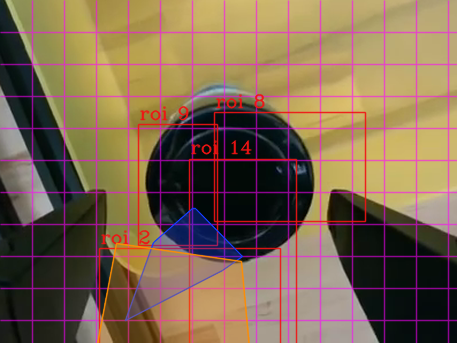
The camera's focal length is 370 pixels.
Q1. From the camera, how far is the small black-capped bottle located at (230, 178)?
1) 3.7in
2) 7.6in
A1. 1

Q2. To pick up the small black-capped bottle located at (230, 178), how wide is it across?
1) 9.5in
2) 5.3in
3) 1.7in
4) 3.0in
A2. 3

